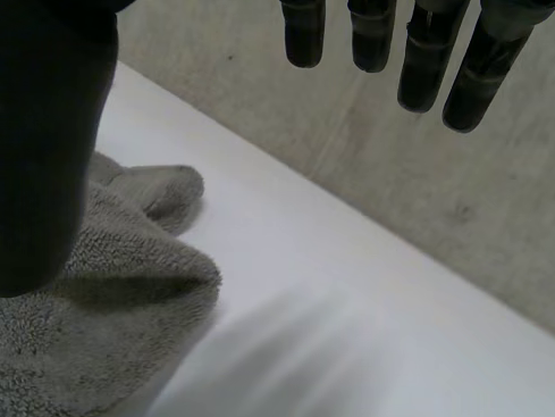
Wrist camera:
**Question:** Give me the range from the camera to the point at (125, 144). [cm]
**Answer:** around 50.4 cm

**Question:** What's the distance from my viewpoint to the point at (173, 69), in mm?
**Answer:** around 779 mm

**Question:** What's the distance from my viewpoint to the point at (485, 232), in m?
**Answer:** around 0.559 m

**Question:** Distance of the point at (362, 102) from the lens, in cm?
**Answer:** around 61.8 cm

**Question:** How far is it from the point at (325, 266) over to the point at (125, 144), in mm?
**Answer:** around 259 mm

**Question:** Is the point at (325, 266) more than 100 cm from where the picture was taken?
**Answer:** no

